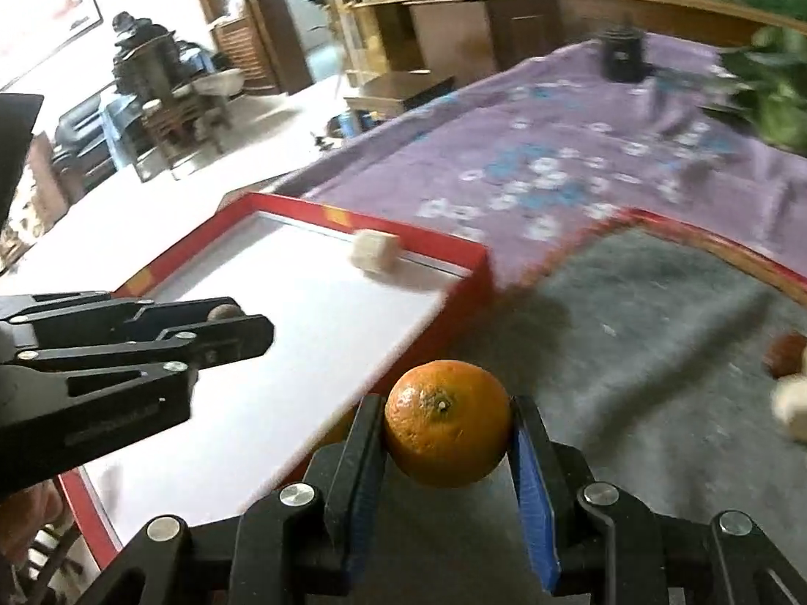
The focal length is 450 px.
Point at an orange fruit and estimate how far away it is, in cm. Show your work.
Position in the image: (449, 417)
Opposite edges: (384, 424), (511, 424)
Size in pixels = 511 - 384 = 127 px
True size: about 3.1 cm
Depth = focal length * true size / size in pixels = 450 * 3.1 / 127 = 11.0 cm
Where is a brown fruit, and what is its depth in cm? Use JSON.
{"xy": [783, 357], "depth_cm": 17.4}
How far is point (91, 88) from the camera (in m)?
3.150
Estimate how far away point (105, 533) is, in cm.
16.0
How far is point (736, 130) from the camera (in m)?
0.353
